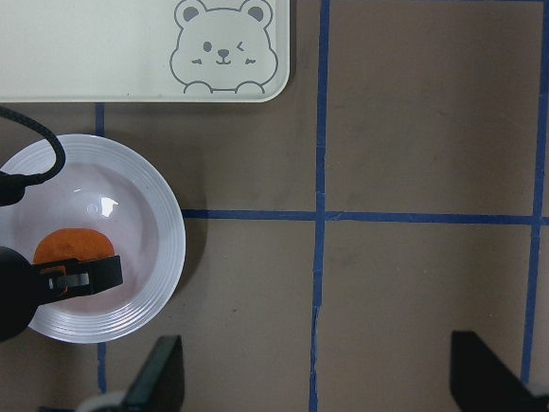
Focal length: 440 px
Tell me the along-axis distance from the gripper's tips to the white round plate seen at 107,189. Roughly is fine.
0.32 m
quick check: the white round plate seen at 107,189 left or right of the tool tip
left
